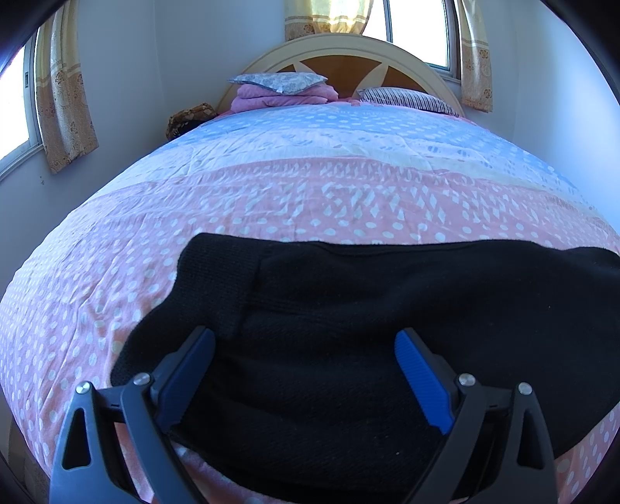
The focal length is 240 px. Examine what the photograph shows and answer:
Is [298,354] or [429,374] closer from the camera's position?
[429,374]

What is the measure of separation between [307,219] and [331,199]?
0.145 feet

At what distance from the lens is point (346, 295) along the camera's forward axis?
11.9cm

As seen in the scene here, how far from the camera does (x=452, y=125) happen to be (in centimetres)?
71.2

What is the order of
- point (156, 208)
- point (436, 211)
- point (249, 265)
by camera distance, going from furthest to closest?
point (156, 208)
point (436, 211)
point (249, 265)

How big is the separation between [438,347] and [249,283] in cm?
10.3

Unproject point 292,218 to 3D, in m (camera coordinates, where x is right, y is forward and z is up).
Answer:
(-0.009, 0.211, 0.043)

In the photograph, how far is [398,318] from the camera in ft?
0.351

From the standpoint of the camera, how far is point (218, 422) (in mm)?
79

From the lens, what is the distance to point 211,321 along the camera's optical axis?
0.109 m

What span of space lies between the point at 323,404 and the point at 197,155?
0.497 meters

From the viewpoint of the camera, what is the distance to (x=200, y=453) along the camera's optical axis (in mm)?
71

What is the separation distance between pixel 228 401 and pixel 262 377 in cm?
1.9

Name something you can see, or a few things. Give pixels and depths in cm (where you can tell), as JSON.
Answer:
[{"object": "curtained window", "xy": [16, 109]}, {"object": "pillows", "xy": [277, 81], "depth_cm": 95.2}, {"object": "black pants", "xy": [349, 330], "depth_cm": 10.6}, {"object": "arched headboard", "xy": [341, 50]}, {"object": "pink bedspread", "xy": [271, 202], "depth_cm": 23.5}]

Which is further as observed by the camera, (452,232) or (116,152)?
(116,152)

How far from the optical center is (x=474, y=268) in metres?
0.119

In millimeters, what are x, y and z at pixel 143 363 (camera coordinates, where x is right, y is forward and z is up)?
(-73, 85, -45)

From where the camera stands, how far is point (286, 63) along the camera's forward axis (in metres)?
1.186
